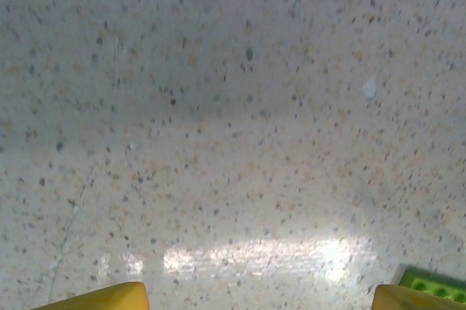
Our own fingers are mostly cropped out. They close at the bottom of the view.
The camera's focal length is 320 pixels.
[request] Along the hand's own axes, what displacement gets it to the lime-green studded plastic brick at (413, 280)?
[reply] 91 millimetres right, 64 millimetres down and 76 millimetres forward
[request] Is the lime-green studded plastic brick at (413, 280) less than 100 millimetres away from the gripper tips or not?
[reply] no
